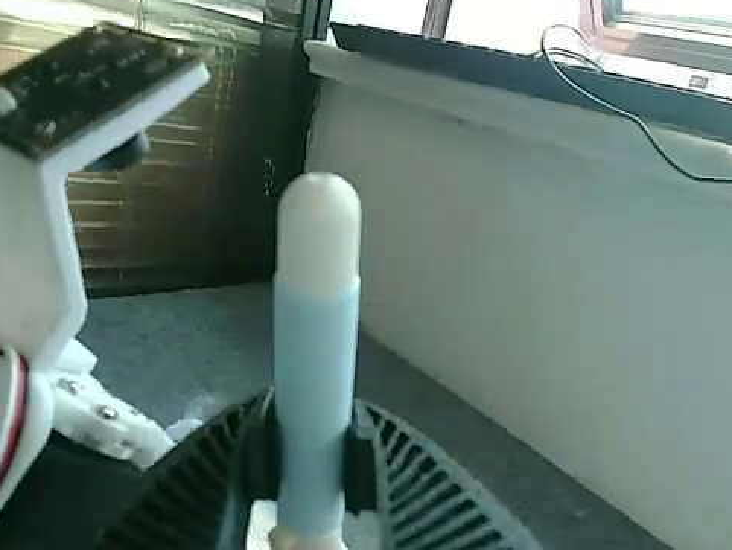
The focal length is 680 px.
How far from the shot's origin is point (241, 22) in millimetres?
615

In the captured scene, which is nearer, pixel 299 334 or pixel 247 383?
pixel 299 334

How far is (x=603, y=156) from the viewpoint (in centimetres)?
46.7

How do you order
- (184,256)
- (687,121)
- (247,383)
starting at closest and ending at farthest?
(687,121), (247,383), (184,256)

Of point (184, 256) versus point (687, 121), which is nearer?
point (687, 121)

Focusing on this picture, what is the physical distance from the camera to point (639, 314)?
468 mm

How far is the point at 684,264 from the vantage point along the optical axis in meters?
0.447

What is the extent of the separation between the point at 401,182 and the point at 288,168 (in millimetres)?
134

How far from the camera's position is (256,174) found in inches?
26.81

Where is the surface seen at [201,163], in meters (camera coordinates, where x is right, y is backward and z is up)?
(-0.154, -0.643, 0.104)

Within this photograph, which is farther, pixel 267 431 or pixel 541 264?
pixel 541 264

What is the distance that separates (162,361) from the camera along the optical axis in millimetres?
534

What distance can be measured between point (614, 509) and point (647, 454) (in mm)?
50

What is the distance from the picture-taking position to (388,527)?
92 millimetres

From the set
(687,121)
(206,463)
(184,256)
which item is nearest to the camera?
(206,463)

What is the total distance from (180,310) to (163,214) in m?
0.094

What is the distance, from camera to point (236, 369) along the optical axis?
548 mm

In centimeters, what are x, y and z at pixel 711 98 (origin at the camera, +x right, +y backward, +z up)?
(20.3, -40.9, 10.4)

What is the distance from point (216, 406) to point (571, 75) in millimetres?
337

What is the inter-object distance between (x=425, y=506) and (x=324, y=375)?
0.088 feet

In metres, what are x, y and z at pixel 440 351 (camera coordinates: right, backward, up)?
(0.066, -0.602, -0.067)

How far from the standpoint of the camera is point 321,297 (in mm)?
106

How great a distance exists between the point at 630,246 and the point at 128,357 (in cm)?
37.9
